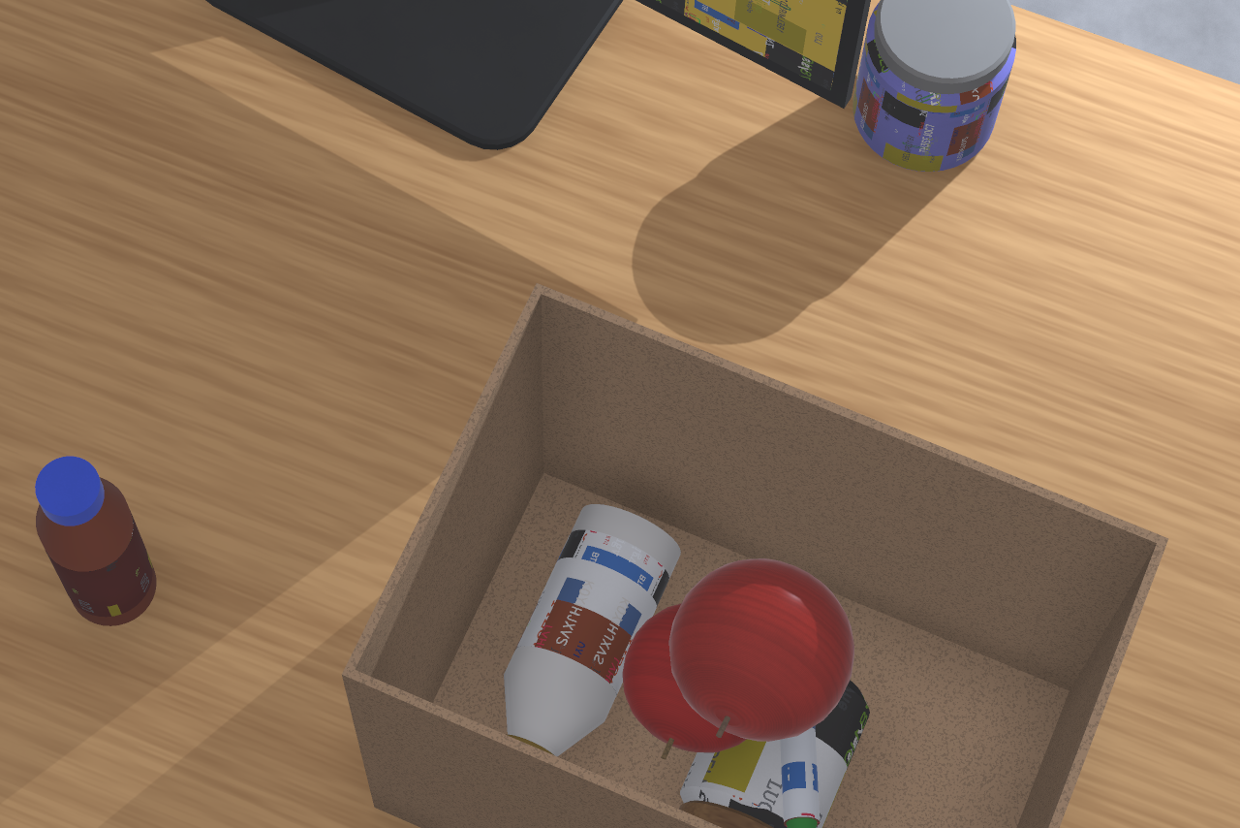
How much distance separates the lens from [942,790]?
1.348 meters

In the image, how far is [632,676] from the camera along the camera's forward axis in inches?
49.49

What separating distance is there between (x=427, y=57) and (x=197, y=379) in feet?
0.735

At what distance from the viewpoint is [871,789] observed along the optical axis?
134.7 centimetres

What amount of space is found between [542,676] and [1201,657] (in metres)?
0.342

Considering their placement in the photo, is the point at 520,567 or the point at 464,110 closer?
the point at 520,567

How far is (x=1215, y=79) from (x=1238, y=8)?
1.080m

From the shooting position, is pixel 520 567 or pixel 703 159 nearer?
pixel 520 567

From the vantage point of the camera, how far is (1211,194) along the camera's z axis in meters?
1.485

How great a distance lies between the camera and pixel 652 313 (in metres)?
1.450

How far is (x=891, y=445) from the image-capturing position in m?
1.196

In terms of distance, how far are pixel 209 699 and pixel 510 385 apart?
26.1 cm

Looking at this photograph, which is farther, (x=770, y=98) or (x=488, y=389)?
(x=770, y=98)

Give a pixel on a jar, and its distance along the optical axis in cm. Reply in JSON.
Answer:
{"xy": [933, 79], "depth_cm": 139.7}

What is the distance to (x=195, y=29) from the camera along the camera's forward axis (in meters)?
1.512

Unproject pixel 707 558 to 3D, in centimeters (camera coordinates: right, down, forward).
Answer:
(4.5, 7.5, 139.3)

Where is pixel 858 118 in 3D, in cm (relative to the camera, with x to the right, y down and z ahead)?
(13.1, -16.2, 148.1)

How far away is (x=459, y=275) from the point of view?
1.456 metres
